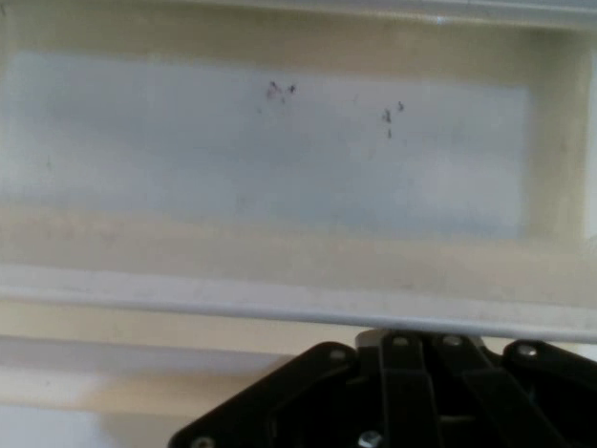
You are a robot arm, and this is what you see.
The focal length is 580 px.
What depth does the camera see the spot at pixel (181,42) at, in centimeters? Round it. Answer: around 37 centimeters
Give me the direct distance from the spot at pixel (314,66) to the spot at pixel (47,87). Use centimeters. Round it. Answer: around 17 centimeters
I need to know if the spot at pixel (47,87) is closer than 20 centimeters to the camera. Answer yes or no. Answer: no
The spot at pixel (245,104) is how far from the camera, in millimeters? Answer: around 360 millimeters
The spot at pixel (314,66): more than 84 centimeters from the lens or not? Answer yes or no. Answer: no
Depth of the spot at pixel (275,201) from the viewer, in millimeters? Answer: around 350 millimeters
